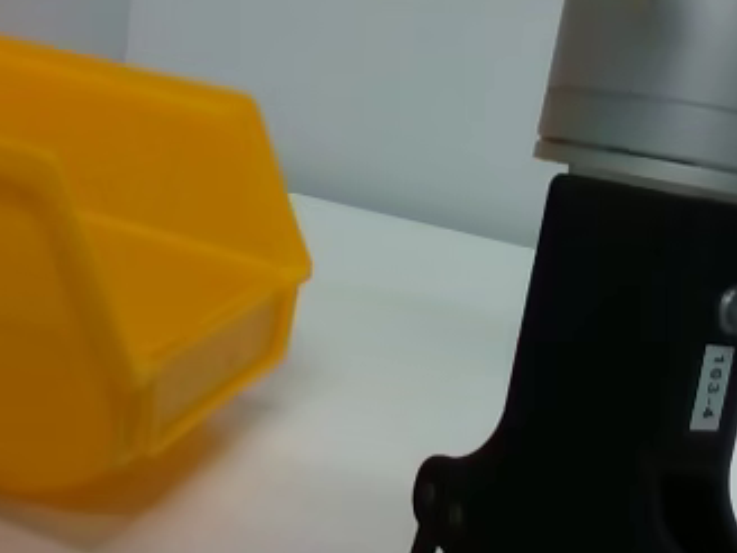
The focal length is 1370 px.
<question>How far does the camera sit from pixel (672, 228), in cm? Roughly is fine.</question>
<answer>Roughly 24 cm.</answer>
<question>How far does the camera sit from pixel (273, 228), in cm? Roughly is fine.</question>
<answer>Roughly 52 cm.</answer>
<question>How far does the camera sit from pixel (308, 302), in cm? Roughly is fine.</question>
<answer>Roughly 67 cm.</answer>
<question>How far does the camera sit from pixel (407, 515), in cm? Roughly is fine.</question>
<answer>Roughly 48 cm.</answer>
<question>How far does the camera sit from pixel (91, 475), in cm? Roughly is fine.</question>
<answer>Roughly 42 cm.</answer>
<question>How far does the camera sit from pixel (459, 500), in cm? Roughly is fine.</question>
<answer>Roughly 27 cm.</answer>
